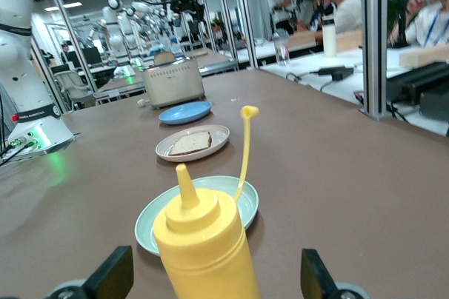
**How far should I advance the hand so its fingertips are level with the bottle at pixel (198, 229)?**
1.8 centimeters

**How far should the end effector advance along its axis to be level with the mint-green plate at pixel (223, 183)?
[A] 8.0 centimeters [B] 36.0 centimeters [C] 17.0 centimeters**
[B] 36.0 centimeters

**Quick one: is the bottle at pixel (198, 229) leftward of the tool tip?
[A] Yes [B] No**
[A] Yes

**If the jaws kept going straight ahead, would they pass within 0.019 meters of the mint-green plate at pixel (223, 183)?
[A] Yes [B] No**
[B] No

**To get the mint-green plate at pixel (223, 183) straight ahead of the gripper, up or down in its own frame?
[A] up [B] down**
[B] down

